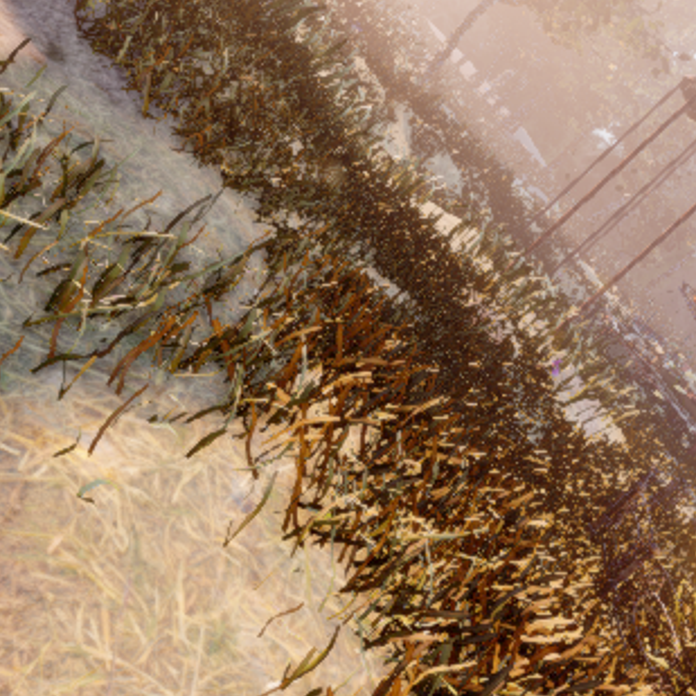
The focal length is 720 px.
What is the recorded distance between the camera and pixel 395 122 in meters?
22.4

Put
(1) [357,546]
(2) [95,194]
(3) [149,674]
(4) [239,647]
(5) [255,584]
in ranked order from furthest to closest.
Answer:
(2) [95,194] > (1) [357,546] > (5) [255,584] > (4) [239,647] > (3) [149,674]

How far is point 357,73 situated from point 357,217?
12.1 meters

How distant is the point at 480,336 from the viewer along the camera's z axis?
11.0 meters

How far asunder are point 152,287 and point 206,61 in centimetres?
498

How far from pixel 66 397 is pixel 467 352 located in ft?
23.8

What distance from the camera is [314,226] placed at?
25.3 ft

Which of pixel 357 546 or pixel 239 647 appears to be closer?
pixel 239 647

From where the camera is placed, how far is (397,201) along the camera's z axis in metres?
12.1

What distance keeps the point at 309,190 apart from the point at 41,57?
137 inches

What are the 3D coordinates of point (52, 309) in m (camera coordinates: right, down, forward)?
(-1.17, -0.19, 3.25)

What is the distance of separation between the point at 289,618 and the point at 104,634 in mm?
788

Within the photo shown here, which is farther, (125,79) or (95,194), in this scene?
(125,79)

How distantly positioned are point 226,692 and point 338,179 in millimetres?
9043

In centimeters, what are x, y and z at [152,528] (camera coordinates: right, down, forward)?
(-65, 60, 284)

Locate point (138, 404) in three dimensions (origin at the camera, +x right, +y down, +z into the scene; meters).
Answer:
(-0.74, 0.18, 2.95)

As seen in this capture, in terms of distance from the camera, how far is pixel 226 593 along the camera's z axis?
288 centimetres

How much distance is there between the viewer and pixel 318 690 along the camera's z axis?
8.74 feet

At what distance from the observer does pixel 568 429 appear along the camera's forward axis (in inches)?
535

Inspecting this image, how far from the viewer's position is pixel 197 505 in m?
3.08

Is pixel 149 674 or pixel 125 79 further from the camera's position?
pixel 125 79

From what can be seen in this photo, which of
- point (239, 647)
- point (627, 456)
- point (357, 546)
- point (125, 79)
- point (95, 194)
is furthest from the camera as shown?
point (627, 456)

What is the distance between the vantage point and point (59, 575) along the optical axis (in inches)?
97.1
